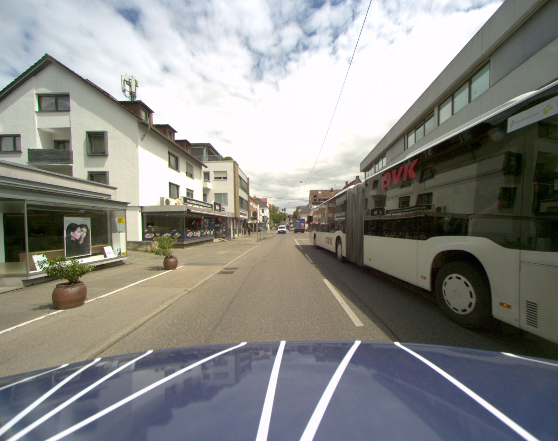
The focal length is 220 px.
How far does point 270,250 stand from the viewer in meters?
15.9

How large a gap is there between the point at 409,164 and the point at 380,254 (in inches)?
87.0

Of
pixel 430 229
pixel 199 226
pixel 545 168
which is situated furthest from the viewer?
pixel 199 226

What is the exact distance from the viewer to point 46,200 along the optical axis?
6131 millimetres

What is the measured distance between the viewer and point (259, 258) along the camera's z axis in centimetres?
1171

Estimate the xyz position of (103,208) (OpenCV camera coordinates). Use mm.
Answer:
(-6147, -417, 7940)

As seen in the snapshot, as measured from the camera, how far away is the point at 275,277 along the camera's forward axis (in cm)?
730

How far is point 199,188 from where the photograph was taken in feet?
85.7

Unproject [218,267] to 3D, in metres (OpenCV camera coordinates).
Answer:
(-2.48, 1.96, 9.11)

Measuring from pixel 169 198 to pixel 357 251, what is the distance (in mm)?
17463

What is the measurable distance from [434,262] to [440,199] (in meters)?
4.01

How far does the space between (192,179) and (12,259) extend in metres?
18.8

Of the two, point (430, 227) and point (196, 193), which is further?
point (196, 193)

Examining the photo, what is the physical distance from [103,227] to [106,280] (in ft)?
10.6

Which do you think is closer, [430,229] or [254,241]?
[430,229]

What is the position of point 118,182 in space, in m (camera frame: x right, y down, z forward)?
(-10.85, -2.57, 15.41)

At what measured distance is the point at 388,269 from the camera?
16.4 feet

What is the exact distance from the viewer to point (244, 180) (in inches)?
1553

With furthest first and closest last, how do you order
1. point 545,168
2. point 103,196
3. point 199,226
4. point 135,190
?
1. point 199,226
2. point 135,190
3. point 103,196
4. point 545,168

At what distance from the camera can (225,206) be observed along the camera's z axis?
105 feet

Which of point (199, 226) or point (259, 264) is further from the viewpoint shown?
point (199, 226)

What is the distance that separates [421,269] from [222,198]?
30.4 meters

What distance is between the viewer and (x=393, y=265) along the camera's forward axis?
4.80m
